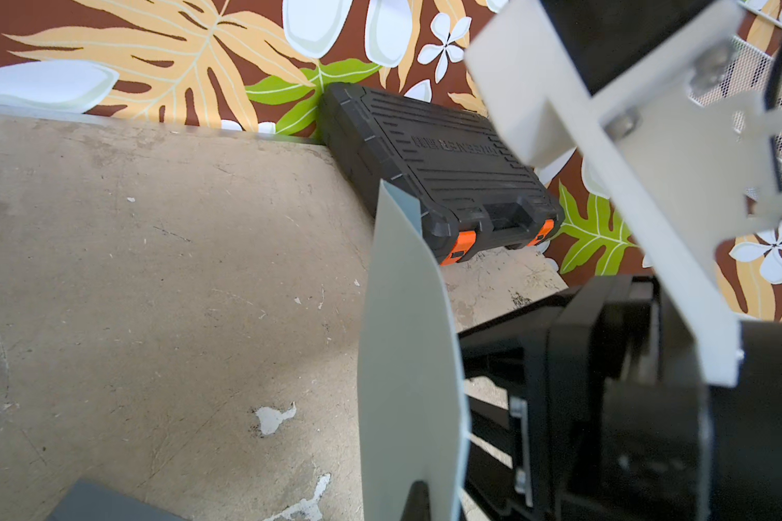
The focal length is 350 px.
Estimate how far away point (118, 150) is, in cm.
33.5
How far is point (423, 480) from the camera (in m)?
0.088
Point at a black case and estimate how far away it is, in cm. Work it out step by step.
Position in the image: (434, 148)
Edge pixels: (359, 85), (498, 246)
Apparent size = sqrt((498 - 359)**2 + (246 - 85)**2) = 213 px
Real size ~ 29.1 cm
Depth = focal length * real size / apparent size = 350 * 29.1 / 213 = 47.8 cm
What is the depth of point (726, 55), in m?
0.066
